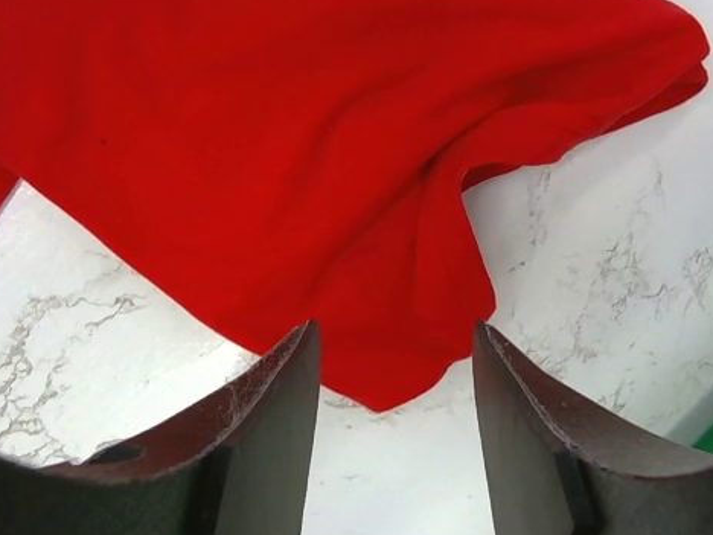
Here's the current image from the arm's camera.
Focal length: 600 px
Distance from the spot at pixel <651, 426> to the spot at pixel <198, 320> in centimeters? Approximately 24.9 cm.
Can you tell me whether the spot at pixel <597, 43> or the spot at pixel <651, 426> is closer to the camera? The spot at pixel <597, 43>, I think.
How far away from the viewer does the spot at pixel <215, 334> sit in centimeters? Depth: 29.5 cm.
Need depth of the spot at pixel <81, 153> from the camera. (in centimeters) Maybe 25.9 cm.
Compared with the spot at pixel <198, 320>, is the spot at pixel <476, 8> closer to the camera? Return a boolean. true
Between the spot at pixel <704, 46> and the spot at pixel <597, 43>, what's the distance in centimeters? Estimated: 5.7 cm.
